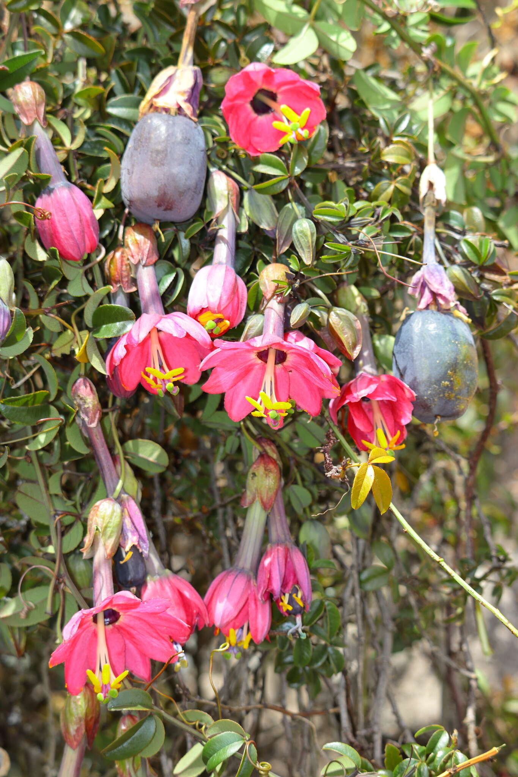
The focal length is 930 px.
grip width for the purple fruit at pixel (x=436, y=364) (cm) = 3.9
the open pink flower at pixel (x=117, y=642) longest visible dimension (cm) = 6.1
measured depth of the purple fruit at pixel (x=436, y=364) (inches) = 16.7
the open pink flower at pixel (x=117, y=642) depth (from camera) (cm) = 42.0
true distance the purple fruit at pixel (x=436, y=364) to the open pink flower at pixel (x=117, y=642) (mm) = 193
